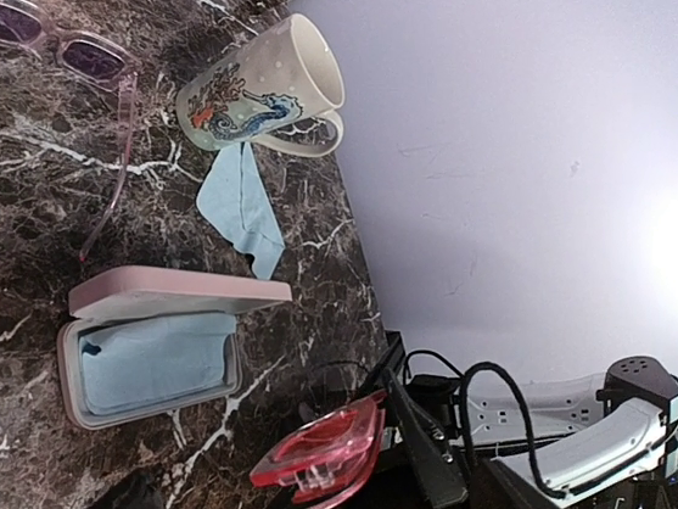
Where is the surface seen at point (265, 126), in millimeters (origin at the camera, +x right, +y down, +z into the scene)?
(-64, -114, 355)

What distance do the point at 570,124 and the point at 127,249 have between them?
68.6 cm

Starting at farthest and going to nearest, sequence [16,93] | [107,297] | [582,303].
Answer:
[582,303] → [16,93] → [107,297]

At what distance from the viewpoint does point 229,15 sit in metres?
0.484

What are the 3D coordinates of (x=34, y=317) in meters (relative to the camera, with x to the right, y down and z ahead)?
(-0.181, 0.036, 0.202)

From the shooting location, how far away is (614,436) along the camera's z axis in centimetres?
29.7

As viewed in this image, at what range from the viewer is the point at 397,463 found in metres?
0.218

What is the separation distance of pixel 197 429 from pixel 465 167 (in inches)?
23.67

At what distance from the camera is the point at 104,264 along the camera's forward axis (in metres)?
0.260

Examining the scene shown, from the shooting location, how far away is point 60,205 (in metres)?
0.233

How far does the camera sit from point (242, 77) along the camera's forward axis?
31.9cm

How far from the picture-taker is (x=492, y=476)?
8.3 cm

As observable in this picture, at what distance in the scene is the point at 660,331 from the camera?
1.995ft

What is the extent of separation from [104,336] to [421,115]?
648 millimetres

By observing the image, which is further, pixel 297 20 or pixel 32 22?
pixel 297 20

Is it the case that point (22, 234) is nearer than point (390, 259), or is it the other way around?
point (22, 234)

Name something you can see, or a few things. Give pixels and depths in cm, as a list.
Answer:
- open pink case [156, 354]: 27.4 cm
- patterned mug [261, 91]: 32.1 cm

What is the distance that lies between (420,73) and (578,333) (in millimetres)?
549
